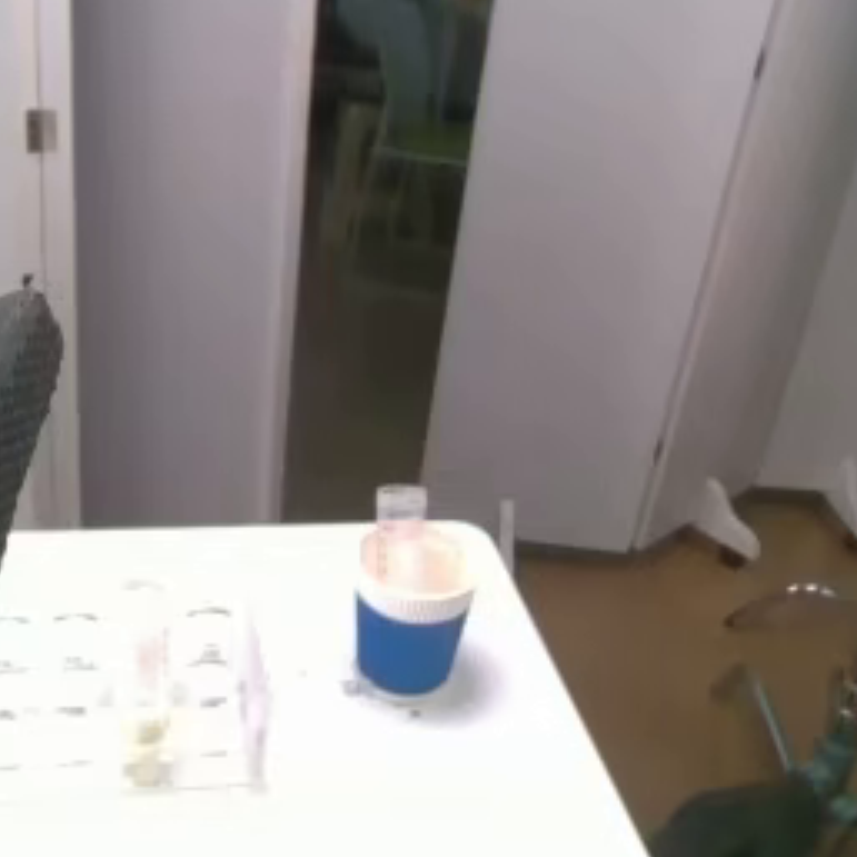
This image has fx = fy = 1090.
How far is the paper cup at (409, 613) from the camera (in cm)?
63.2
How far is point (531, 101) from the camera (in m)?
1.596
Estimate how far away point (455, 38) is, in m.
3.770
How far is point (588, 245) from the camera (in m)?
1.695
